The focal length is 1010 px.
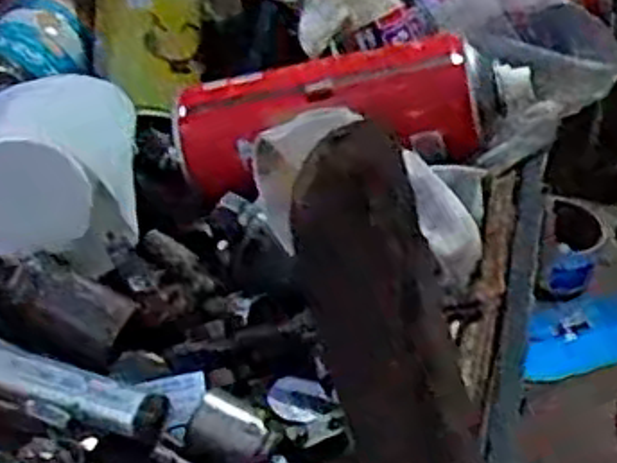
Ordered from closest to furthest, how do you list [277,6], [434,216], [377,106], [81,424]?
[81,424]
[434,216]
[377,106]
[277,6]

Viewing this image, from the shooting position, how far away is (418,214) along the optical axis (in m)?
0.458

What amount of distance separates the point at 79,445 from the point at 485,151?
260 millimetres

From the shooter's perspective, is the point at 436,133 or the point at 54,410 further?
the point at 436,133

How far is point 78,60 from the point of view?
0.620 meters

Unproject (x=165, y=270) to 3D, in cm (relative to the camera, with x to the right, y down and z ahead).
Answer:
(-7.2, 2.0, 51.5)

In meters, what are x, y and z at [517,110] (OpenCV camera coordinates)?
(0.112, -0.065, 0.540)

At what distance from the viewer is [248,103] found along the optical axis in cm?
53.5

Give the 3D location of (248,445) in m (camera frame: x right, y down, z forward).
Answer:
(-0.025, 0.089, 0.420)

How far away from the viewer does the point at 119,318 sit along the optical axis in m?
0.463

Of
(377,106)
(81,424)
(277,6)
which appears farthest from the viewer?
(277,6)

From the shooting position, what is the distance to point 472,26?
568 mm

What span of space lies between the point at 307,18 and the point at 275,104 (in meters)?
0.123

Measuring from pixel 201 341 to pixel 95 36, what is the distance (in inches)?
9.40

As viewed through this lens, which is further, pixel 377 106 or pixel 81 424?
pixel 377 106

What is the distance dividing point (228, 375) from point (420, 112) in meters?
0.174

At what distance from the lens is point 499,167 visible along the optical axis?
0.540 meters

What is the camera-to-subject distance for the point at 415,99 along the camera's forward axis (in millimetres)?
526

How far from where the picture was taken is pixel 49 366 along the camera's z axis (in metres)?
0.425

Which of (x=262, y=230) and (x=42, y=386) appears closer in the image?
(x=42, y=386)

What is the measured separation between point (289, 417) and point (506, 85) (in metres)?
0.213

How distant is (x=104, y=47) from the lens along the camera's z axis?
61.2cm

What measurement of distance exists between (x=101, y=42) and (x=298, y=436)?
0.942 feet
